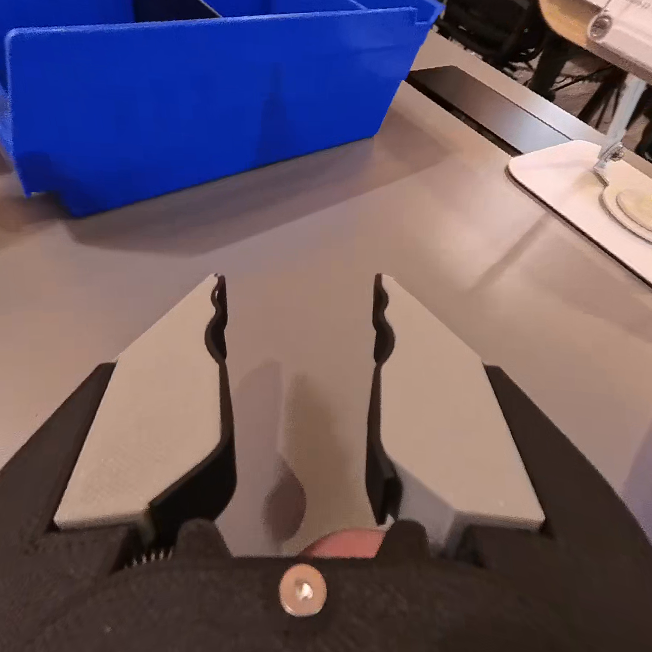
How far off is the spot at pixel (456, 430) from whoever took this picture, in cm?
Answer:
7.8 cm.
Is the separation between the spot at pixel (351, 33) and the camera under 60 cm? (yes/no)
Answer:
Yes.
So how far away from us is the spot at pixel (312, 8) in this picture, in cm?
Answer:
35.7 cm.
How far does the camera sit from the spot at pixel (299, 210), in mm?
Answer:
278 mm.
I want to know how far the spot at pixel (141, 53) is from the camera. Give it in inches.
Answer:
6.8 in.
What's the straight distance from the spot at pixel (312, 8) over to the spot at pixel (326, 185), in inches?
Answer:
7.5 in.
